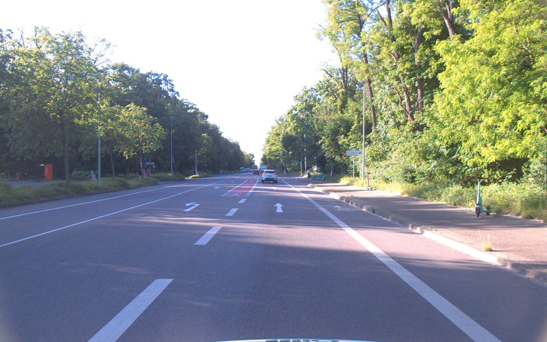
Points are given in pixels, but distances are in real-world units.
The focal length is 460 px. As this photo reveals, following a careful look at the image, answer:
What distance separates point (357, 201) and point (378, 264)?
14.9 metres

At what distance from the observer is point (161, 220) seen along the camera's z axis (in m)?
13.7

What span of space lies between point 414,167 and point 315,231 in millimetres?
20539

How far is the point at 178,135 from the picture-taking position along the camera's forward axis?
222ft

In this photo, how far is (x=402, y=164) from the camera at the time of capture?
30.0m

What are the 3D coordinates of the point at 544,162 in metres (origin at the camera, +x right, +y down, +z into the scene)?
(8.22, -0.18, 14.22)

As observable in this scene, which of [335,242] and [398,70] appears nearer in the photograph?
[335,242]

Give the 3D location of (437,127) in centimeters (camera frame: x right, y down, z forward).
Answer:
(747, -180, 2153)

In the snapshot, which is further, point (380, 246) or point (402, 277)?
point (380, 246)

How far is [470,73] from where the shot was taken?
15.9m

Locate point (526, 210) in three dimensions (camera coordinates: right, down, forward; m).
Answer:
(7.45, 1.21, 13.80)

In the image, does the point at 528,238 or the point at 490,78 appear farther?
the point at 490,78

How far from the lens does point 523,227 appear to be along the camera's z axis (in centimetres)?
1154

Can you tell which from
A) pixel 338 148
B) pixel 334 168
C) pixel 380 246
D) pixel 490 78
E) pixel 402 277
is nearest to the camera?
pixel 402 277

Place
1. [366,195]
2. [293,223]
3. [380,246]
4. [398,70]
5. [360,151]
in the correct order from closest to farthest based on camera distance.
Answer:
[380,246], [293,223], [366,195], [398,70], [360,151]

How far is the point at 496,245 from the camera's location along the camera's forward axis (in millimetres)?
9066

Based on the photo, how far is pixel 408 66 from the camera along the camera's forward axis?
101ft

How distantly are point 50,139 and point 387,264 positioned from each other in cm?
2593

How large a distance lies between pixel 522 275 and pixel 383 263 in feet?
6.81

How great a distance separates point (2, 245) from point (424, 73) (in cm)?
2667

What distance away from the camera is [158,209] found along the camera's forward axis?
1732 cm

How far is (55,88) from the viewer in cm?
2998

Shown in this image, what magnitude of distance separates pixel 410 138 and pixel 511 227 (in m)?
20.1
